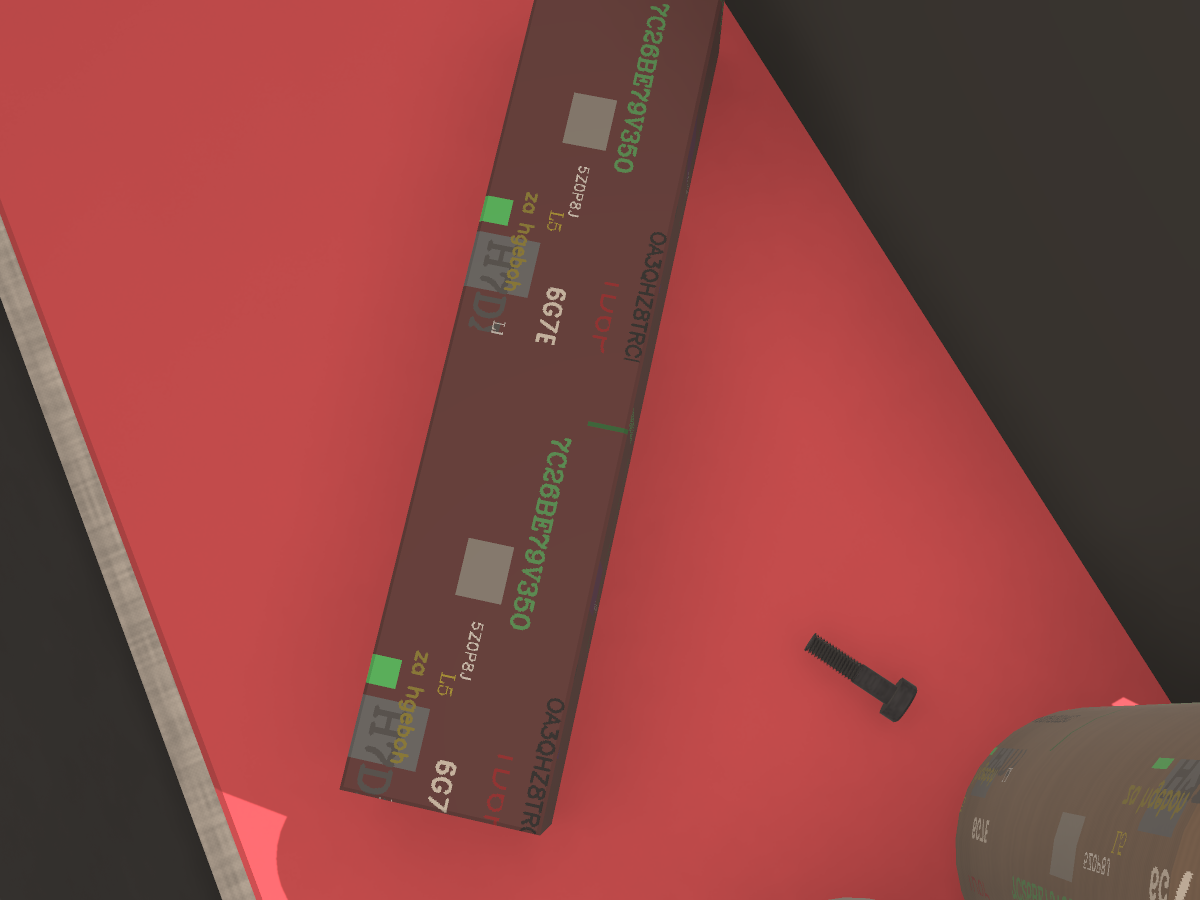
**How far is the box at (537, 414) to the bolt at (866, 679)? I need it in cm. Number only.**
9.4

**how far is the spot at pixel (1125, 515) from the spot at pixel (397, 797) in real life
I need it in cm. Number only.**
15.8

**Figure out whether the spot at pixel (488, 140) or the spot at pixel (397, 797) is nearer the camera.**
spot at pixel (397, 797)

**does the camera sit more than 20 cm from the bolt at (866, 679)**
Yes.

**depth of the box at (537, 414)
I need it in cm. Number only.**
28.9

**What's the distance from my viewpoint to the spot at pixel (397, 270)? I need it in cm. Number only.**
33.4

